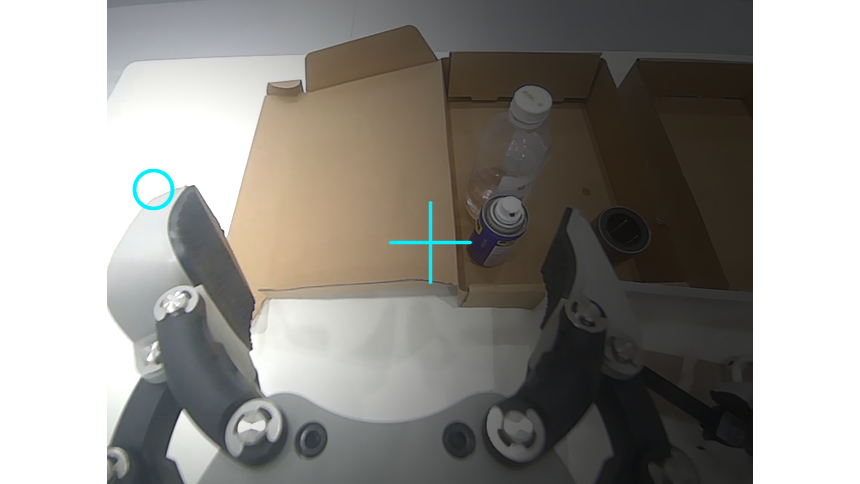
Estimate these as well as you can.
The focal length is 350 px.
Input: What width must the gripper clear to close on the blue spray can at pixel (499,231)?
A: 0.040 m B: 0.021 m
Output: A: 0.040 m
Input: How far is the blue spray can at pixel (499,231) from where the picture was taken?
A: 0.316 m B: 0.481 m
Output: A: 0.316 m
